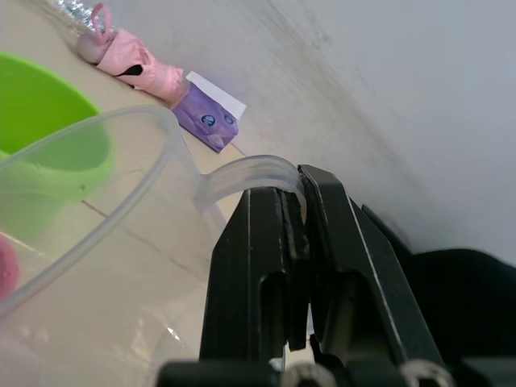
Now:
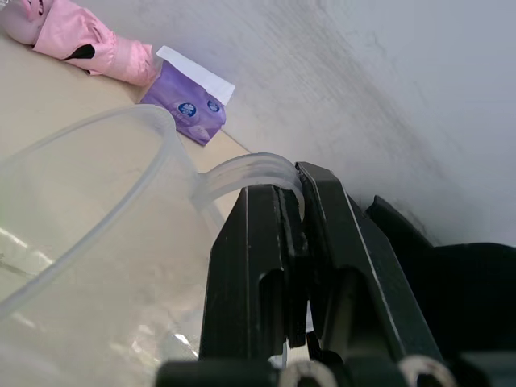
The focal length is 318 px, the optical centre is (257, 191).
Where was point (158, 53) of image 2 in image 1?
[187, 77]
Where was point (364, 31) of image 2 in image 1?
[351, 65]
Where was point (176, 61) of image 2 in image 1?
[201, 82]
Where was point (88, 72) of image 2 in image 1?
[132, 86]
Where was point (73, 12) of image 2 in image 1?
[130, 41]
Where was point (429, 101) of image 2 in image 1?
[405, 124]
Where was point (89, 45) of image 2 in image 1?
[139, 65]
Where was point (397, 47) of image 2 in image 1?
[377, 79]
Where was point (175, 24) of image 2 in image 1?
[199, 55]
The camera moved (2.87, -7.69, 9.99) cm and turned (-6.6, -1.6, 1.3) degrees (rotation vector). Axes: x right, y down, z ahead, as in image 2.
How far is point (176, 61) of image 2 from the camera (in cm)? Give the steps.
Match in image 1: (201, 82)
Lens distortion: small
With the camera's turn undone = (201, 82) rotated by (6.6, 1.6, -1.3) degrees = (205, 41)
Parallax in x = 205 - 176 = 29 px
Pixels from centre = 205 - 257 = -52 px
Depth = (focal length · move right - pixels from centre · move ahead) / parallax = (318 · 2.87 - (-52) · 9.99) / 29 = (912.66 - (-519.48)) / 29 = 1432.14 / 29 = 49.4 cm
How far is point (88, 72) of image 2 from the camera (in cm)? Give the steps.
Match in image 1: (132, 86)
Lens distortion: small
With the camera's turn undone = (132, 86) rotated by (6.6, 1.6, -1.3) degrees = (134, 48)
Parallax in x = 134 - 88 = 46 px
Pixels from centre = 134 - 257 = -123 px
Depth = (focal length · move right - pixels from centre · move ahead) / parallax = (318 · 2.87 - (-123) · 9.99) / 46 = (912.66 - (-1228.77)) / 46 = 2141.43 / 46 = 46.6 cm
